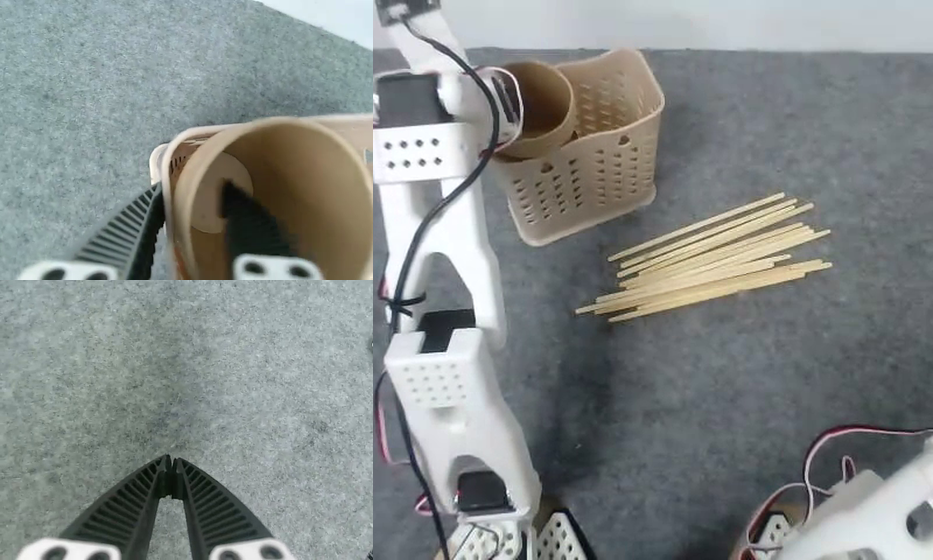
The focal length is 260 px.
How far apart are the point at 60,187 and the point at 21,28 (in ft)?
0.531

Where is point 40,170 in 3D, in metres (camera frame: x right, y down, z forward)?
(-0.132, 0.031, 0.248)

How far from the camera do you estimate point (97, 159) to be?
0.253m

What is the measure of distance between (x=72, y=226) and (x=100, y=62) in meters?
0.161

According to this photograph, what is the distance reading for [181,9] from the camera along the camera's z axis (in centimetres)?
28.7

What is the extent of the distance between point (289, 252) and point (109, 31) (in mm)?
257

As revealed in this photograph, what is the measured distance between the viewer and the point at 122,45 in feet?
0.882

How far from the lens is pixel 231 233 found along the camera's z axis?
0.090 metres

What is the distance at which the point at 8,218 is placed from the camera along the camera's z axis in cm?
24.4

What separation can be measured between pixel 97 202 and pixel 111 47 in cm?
15.2

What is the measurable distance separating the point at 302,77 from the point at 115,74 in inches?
7.98

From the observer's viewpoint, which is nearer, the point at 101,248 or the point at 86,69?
the point at 101,248

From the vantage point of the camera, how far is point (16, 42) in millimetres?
261

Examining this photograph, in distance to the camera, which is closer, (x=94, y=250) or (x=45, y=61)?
(x=94, y=250)

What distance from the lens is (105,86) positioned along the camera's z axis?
26.0 cm

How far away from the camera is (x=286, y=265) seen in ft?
0.240

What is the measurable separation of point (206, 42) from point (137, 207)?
0.750ft

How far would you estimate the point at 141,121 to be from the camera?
10.33 inches

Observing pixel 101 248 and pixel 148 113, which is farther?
pixel 148 113

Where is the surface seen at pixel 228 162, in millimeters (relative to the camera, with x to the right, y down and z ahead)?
(34, 18, 194)

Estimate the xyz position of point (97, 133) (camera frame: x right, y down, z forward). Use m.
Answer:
(-0.080, -0.004, 0.254)
